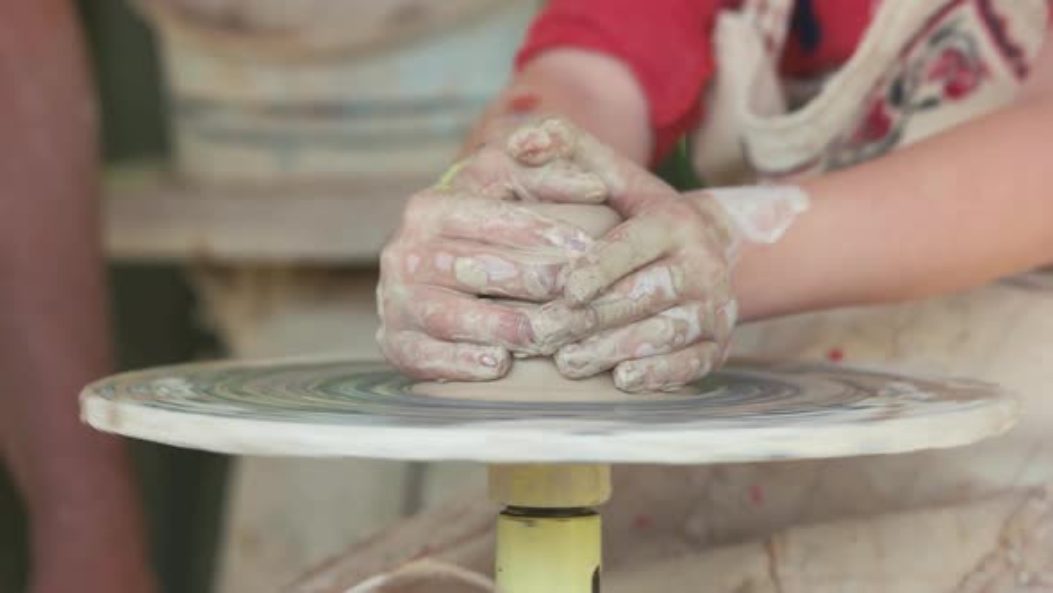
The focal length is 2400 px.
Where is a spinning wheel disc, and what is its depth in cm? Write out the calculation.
Position in the image: (547, 425)
Edges: (82, 411), (1011, 418)
Size in the image = √((1011 - 82)² + (418 - 411)²) = 929 px
True size ≈ 32.0 cm
Distance from the camera = focal length × true size / size in the image = 2400 × 32.0 / 929 = 82.7 cm
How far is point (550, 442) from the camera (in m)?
0.782
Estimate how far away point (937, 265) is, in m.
1.002
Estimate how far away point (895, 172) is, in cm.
99.9
